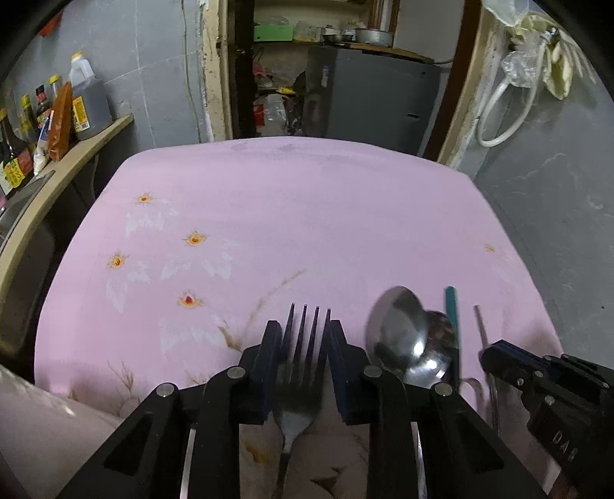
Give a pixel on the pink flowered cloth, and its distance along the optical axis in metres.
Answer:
[292, 215], 0.176 metres

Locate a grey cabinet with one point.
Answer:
(368, 96)

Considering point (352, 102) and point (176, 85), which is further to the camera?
point (352, 102)

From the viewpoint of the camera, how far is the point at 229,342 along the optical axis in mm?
122

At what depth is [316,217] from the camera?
0.177m

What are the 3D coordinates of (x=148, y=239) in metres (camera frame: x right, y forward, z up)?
(-0.118, 0.152, 0.022)

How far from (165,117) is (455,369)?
70.2 centimetres

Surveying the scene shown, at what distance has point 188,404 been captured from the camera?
2.43 inches

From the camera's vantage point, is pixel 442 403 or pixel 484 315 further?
pixel 484 315

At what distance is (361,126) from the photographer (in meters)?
0.849

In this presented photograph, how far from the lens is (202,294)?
0.445 ft

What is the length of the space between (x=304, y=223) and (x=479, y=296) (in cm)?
15.4

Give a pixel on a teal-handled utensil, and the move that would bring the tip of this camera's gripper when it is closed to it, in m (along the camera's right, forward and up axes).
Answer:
(451,307), offset (0.106, 0.013, 0.006)

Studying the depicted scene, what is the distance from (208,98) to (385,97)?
0.701 meters

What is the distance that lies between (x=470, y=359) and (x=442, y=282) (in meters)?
0.062

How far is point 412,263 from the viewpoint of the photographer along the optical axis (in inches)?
6.44

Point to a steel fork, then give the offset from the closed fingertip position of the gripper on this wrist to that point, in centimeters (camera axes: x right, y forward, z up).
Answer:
[300,398], offset (-0.1, -2.4, -3.1)

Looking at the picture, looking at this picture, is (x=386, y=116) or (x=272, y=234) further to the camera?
(x=386, y=116)

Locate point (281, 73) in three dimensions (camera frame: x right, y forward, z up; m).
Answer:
(-0.154, 1.264, 1.389)

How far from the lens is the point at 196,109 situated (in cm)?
43.9

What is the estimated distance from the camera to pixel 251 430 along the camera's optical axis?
0.318ft
